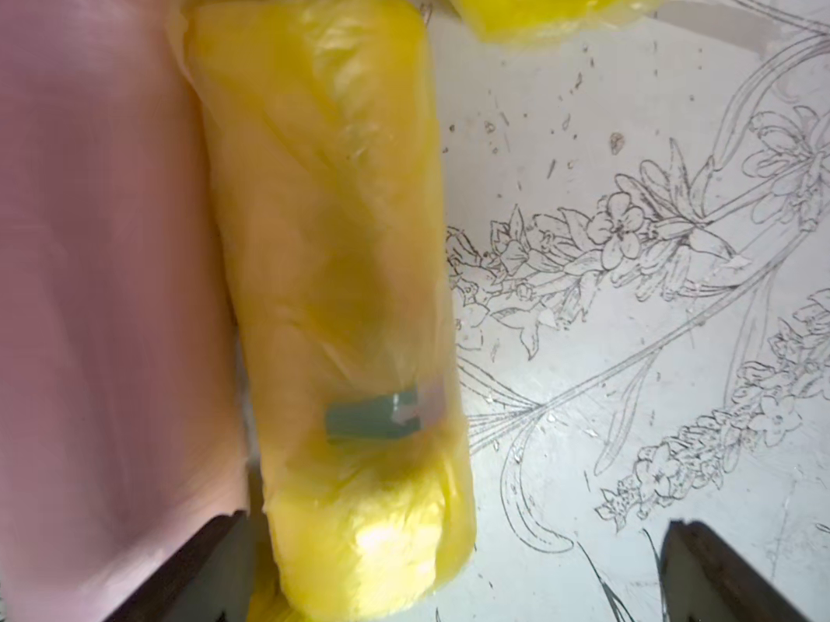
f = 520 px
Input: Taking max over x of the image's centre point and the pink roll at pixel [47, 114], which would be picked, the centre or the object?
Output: the centre
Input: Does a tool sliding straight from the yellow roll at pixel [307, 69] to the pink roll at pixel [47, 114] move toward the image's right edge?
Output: no
